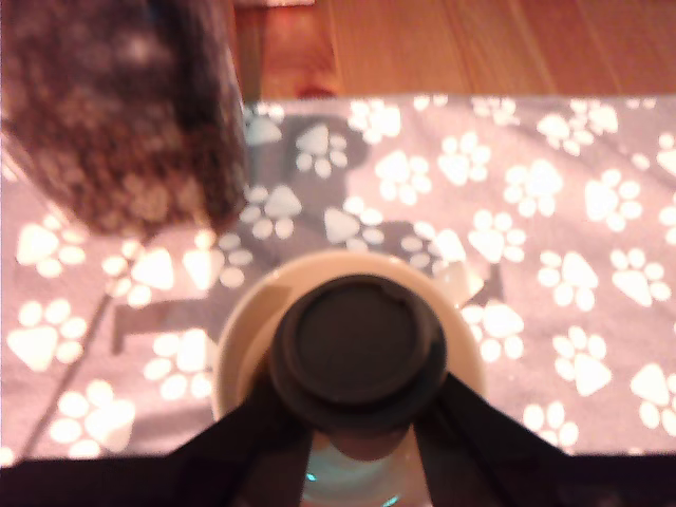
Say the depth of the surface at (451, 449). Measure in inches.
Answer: 3.4
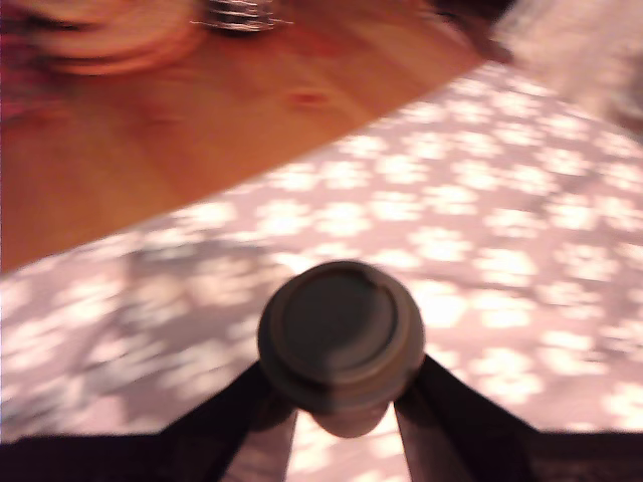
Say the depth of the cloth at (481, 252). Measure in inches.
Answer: 12.4
